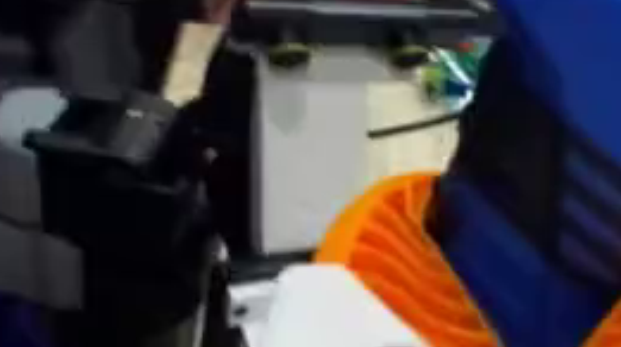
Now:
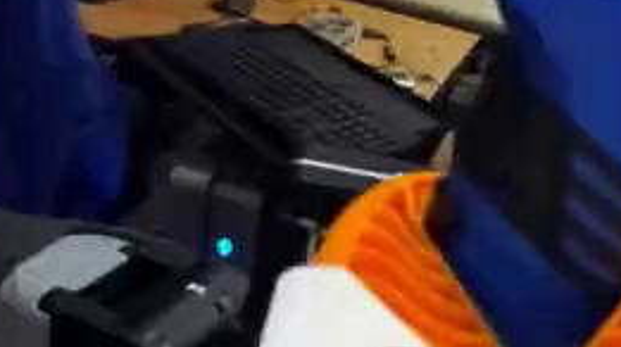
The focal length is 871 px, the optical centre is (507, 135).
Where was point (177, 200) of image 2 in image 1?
out of view
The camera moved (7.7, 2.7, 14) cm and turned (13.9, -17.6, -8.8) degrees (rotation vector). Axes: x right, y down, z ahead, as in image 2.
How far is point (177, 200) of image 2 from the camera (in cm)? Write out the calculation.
In image 1: out of view, so can't triangulate
Depth by eye: about 149.2 cm
